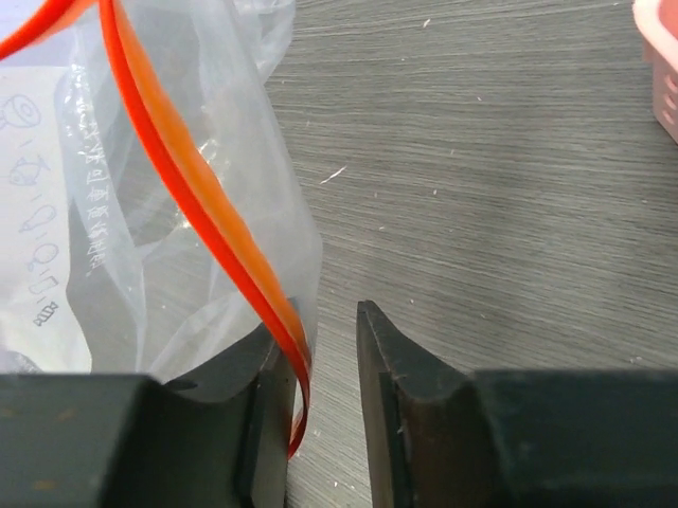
Of the two, the surface at 456,71 and the surface at 252,467, the farther is the surface at 456,71.
The surface at 557,132 is at a depth of 0.228 metres.
The picture puts the surface at 668,288 at a depth of 0.190 metres.
Measured from the camera, the surface at 462,193 is 0.254 metres away.
A string stretched from the surface at 462,193 to the surface at 530,303 would measure 0.076 metres.
The camera is separated from the surface at 390,201 by 0.282 metres.
In this image, the depth of the surface at 530,303 is roughly 0.223 metres.
